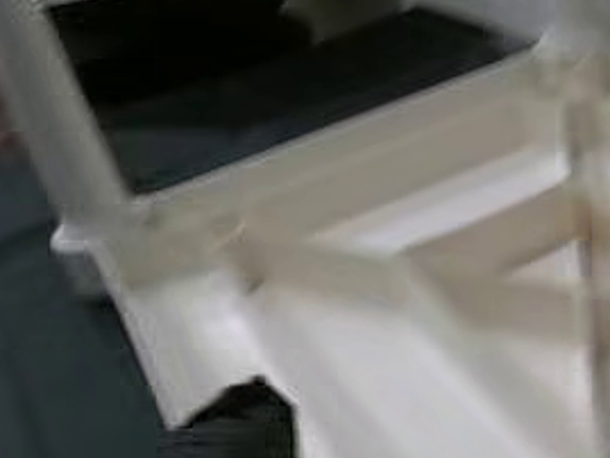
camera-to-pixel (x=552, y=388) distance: 13.0 in
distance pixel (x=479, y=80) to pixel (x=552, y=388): 10.8 in
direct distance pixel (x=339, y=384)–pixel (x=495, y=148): 8.3 in
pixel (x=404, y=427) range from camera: 13.2 in
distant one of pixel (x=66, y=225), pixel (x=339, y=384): pixel (x=66, y=225)
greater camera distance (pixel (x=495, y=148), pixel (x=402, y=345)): pixel (x=495, y=148)
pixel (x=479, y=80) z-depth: 22.1 in
